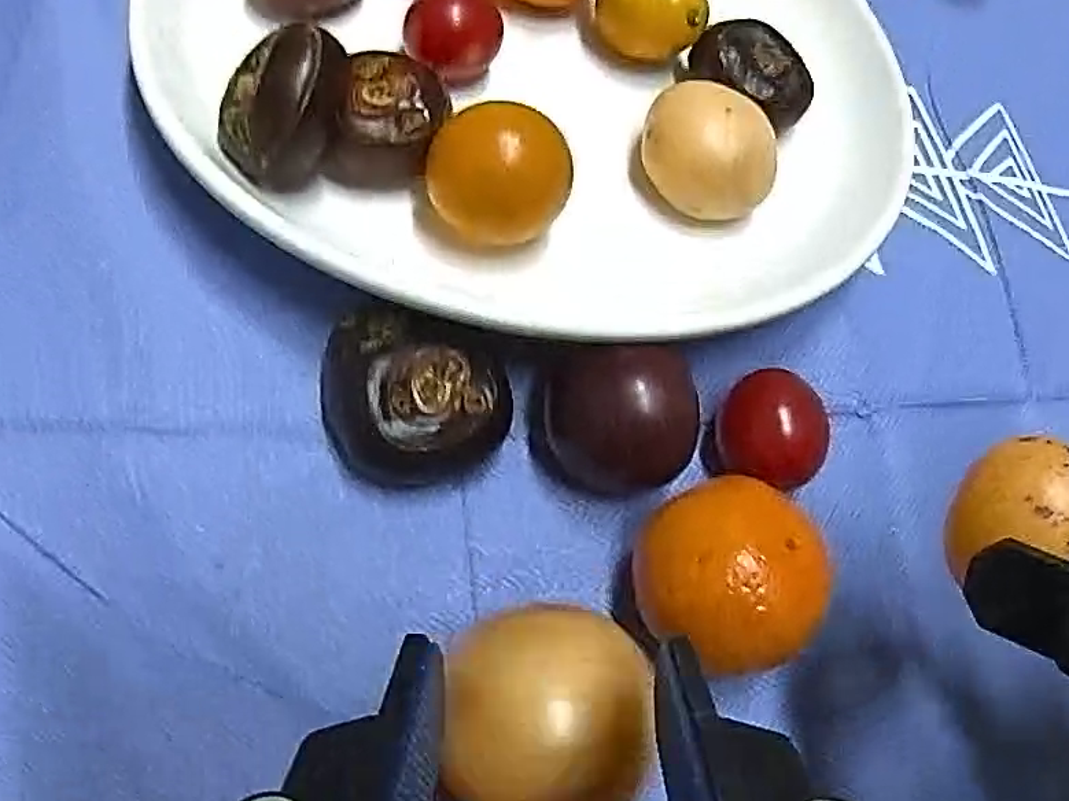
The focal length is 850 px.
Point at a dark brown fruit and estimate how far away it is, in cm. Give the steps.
Pixel: (619, 420)
Opposite edges: (541, 420), (700, 420)
Size in pixels = 700 - 541 = 159 px
Actual size ~ 3.8 cm
Distance = focal length * actual size / size in pixels = 850 * 3.8 / 159 = 20.3 cm
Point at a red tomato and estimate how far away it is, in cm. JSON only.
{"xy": [452, 29], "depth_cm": 22.6}
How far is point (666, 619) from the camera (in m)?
0.185
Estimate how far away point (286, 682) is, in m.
0.183
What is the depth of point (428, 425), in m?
0.193
